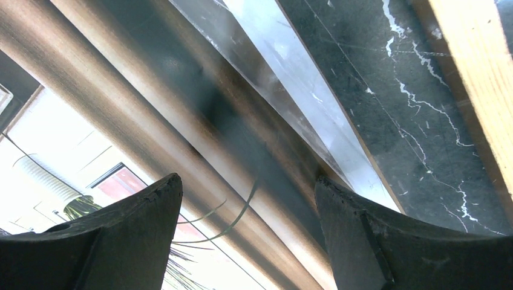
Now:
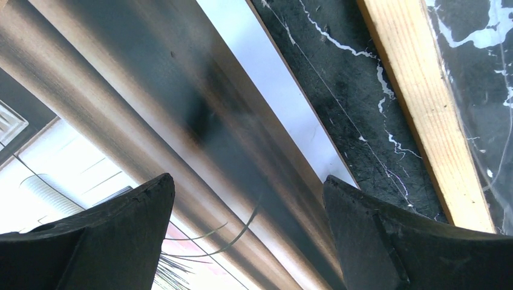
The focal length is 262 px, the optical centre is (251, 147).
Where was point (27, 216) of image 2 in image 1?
[23, 204]
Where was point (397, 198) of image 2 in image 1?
[414, 163]
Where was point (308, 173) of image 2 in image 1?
[309, 135]
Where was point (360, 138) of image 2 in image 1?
[368, 90]
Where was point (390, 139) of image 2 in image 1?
[402, 90]
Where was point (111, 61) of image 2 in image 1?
[90, 14]
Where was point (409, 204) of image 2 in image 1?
[428, 170]
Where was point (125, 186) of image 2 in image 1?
[118, 162]
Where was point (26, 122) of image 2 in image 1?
[10, 95]
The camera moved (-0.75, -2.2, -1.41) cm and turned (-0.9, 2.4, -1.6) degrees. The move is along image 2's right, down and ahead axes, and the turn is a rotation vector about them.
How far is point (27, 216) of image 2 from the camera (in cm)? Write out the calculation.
Same point in image 1: (23, 204)
Lens distortion: small
Without the rotation = (23, 204) rotated by (0.9, -2.4, 1.6) degrees = (2, 195)
Shift in x = 2 - 27 = -25 px
Pixels from centre = 2 - 251 = -249 px
Depth = (focal length * move right - pixels from centre * move ahead) / shift = (262 * (-0.75) - (-249) * (-1.41)) / (-25) = (-196.5 - 351.09) / (-25) = -547.59 / (-25) = 21.9 cm
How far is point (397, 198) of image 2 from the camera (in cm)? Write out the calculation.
Same point in image 1: (414, 163)
Lens distortion: small
Without the rotation = (414, 163) rotated by (0.9, -2.4, 1.6) degrees = (399, 163)
Shift in y = 163 - 198 = -35 px
Pixels from centre = 163 - 147 = 16 px
Depth = (focal length * move down - pixels from centre * move ahead) / shift = (262 * (-2.2) - 16 * (-1.41)) / (-35) = (-576.4 - (-22.56)) / (-35) = -553.84 / (-35) = 15.8 cm
